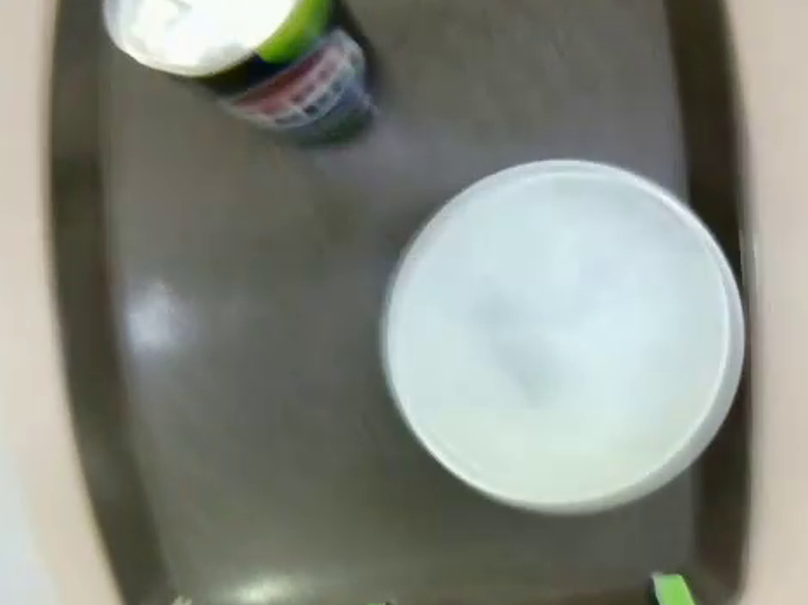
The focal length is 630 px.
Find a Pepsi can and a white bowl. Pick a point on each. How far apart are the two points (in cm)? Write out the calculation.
Pepsi can: pixel (239, 31), depth ≈ 12.2 cm
White bowl: pixel (564, 336), depth ≈ 20.2 cm
Offset in the image plane ≈ 10.5 cm
Depth offset = 20.2 - 12.2 = 8.0 cm
Distance = sqrt(offset in the image plane^2 + depth offset^2) = sqrt(10.5^2 + 8.0^2) = 13.2 cm
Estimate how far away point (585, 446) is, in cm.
20.7
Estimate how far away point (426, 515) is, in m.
0.264
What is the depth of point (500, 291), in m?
0.197
